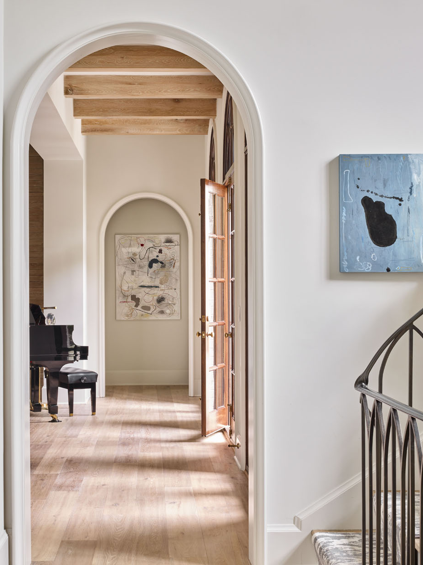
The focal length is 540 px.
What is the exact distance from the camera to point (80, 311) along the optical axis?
6.54m

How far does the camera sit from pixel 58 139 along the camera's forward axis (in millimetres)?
5730

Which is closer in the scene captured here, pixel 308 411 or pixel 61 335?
pixel 308 411

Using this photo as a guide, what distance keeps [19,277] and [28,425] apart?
756mm

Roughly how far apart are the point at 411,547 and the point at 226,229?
392 cm

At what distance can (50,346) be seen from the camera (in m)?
5.75

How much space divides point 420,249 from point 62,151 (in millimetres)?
4634

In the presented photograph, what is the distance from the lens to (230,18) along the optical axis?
274 centimetres

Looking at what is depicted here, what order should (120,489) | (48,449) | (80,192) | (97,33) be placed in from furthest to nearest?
(80,192)
(48,449)
(120,489)
(97,33)

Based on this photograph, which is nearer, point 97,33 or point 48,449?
point 97,33

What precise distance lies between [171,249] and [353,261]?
5142 mm

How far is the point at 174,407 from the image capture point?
6312 mm

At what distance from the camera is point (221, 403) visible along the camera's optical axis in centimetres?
528

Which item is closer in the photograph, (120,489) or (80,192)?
(120,489)

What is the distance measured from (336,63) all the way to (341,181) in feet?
1.99

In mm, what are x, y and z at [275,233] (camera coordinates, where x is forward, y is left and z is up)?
(2757, -323, 250)

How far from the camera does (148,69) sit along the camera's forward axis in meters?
4.32

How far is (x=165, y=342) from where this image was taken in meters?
7.74

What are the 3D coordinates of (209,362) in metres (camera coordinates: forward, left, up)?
(4.98, 0.02, -0.73)

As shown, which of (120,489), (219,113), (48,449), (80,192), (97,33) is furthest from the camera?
(80,192)

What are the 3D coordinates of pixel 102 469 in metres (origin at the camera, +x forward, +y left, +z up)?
(4.16, 0.84, -1.43)

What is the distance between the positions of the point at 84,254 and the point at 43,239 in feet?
2.30

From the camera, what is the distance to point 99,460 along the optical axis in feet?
14.4
